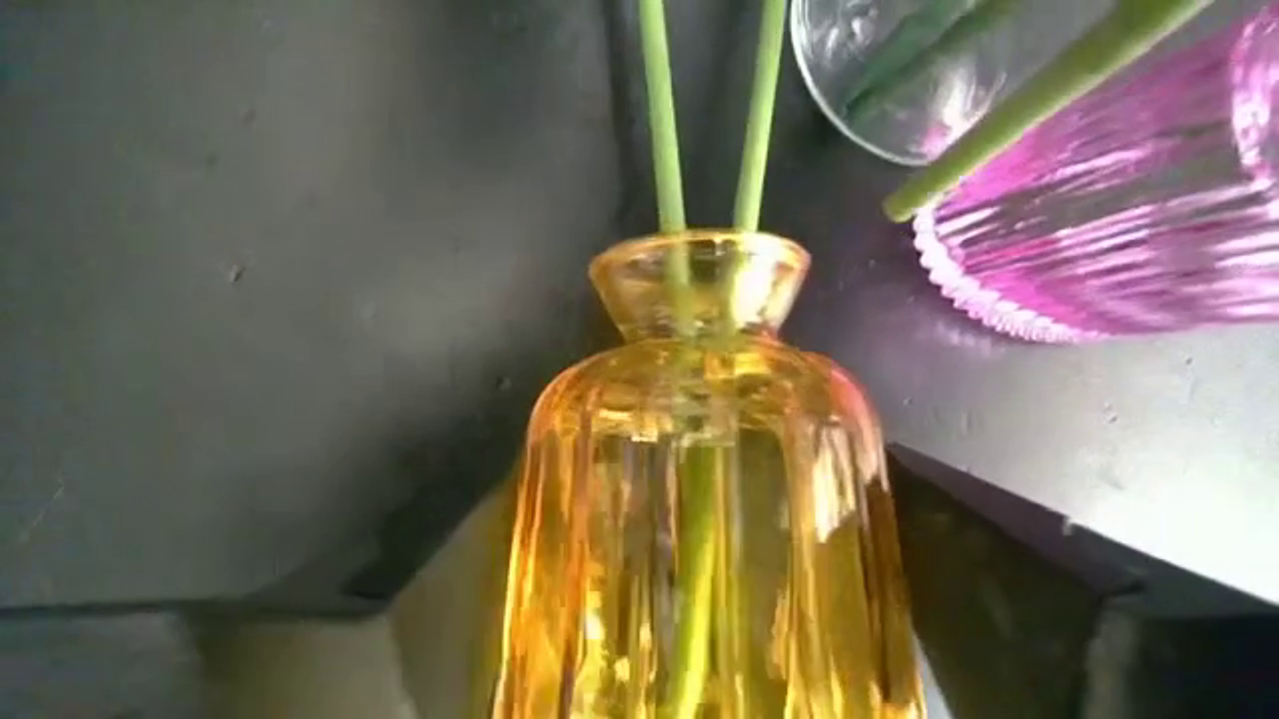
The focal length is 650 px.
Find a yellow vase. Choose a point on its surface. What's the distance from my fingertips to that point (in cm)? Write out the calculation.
Where the fingertips would meet: pixel (714, 471), depth ≈ 10.9 cm
Yellow vase: pixel (708, 586), depth ≈ 7.8 cm
Ahead = object depth − fingertip depth = 7.8 − 10.9 = -3.1 cm
Right of the fingertips ≈ -0.4 cm
Down from the fingertips ≈ 0.9 cm
Distance = √(ahead² + right² + down²) = √((-3.1)² + (-0.4)² + 0.9²) = 3.3 cm
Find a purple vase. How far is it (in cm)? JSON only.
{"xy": [1104, 238], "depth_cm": 10.4}
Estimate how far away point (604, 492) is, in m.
0.084
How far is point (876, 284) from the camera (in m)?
0.139
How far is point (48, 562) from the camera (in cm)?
10.1
